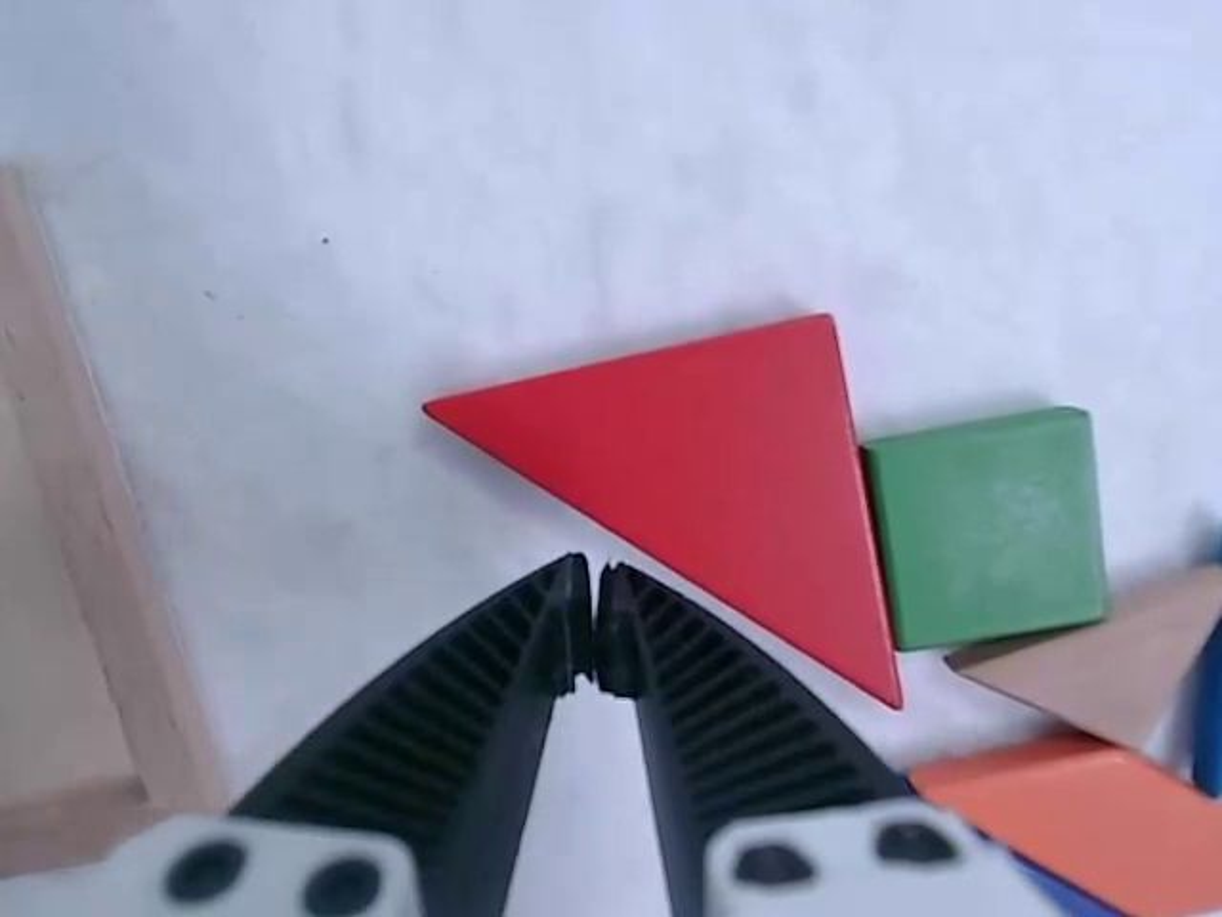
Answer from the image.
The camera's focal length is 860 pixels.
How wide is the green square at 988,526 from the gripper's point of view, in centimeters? Somewhere near 3.7 centimeters.
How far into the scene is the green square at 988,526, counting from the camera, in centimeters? 15.0 centimeters, roughly.
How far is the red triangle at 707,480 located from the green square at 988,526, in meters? Looks like 0.049 meters.
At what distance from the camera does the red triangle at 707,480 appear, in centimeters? I'd say 15.2 centimeters.
